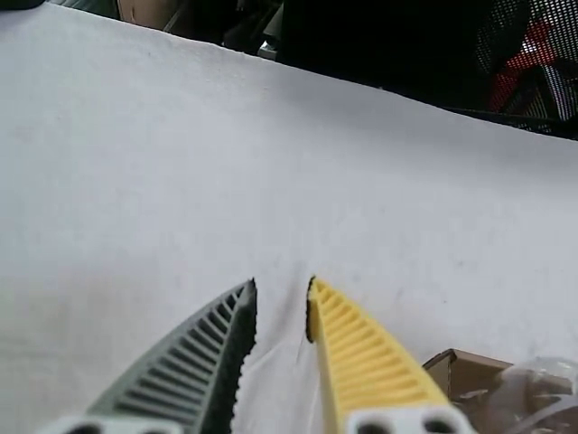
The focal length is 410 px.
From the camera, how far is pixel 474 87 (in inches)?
19.60

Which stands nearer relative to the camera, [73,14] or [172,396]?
[172,396]

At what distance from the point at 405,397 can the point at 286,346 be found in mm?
164

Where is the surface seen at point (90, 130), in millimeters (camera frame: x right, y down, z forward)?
(-162, -70, 332)

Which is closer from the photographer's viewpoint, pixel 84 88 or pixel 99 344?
pixel 99 344

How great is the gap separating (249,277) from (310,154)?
0.441 feet

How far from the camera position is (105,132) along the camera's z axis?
1.093 ft

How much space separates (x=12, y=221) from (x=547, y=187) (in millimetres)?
438

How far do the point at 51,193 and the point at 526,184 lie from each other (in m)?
0.396

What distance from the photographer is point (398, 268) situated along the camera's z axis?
29.6 centimetres

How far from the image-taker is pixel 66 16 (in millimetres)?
425

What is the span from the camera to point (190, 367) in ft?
0.302

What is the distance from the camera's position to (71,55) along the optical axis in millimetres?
386

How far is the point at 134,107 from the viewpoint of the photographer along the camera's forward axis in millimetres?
357

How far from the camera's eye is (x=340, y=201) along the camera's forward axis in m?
0.328

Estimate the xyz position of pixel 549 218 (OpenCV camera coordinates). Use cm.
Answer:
(22.5, 0.1, 35.5)

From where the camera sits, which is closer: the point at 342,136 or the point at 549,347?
the point at 549,347

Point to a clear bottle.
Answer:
(538, 389)
